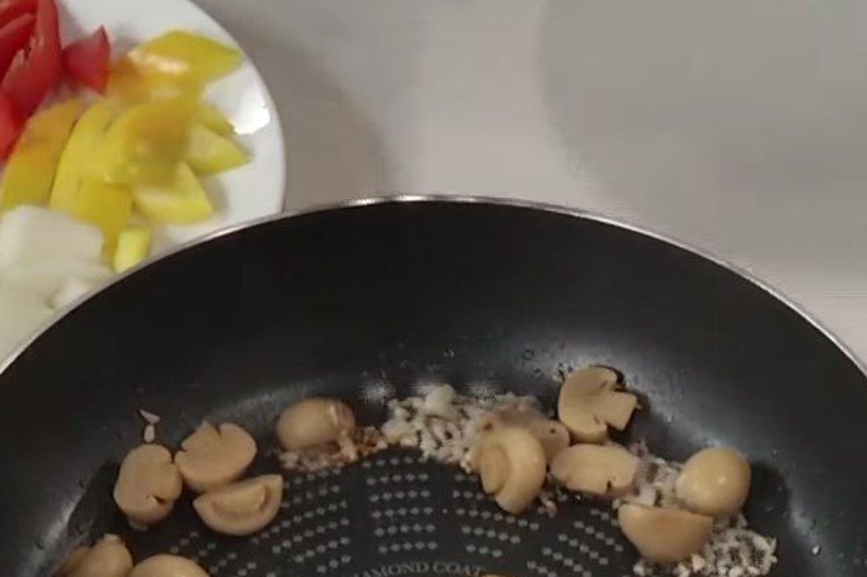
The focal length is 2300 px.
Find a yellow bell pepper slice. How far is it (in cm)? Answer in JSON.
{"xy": [38, 156], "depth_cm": 70.1}
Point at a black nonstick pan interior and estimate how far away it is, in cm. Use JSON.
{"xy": [439, 518], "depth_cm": 65.2}
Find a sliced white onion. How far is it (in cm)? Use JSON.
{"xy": [42, 240], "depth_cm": 68.1}
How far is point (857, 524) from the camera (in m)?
0.626
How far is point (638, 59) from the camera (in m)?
0.732
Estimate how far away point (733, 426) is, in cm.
66.2
